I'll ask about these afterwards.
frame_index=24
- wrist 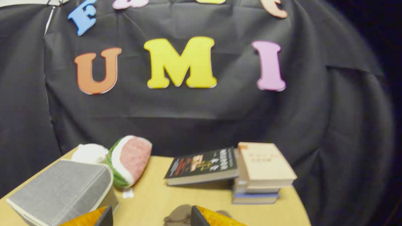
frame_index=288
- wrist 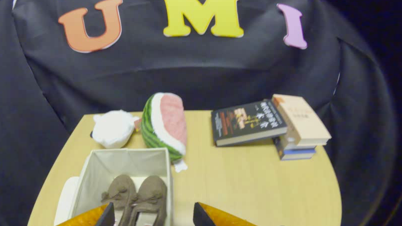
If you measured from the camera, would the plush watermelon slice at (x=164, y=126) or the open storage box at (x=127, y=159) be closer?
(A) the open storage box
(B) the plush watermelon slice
(A)
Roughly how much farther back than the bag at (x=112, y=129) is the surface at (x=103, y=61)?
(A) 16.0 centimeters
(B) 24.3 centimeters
(A)
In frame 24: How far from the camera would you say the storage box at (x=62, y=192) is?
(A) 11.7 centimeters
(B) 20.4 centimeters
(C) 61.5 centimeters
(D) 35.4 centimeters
(B)
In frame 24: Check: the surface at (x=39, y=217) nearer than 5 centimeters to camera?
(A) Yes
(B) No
(B)
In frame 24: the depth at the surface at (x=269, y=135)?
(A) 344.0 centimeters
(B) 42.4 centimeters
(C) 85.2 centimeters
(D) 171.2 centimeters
(C)
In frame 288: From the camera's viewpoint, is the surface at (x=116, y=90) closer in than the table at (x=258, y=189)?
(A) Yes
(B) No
(B)
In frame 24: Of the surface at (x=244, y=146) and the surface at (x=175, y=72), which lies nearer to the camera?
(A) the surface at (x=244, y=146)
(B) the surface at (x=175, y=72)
(A)
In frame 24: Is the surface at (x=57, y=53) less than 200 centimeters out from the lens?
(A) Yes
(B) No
(A)
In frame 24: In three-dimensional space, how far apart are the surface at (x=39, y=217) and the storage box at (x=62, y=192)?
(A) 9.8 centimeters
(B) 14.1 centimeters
(A)
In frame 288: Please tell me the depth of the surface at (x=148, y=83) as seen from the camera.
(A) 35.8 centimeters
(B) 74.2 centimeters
(B)
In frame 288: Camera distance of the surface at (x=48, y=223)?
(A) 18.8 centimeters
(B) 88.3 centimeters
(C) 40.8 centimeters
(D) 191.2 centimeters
(A)
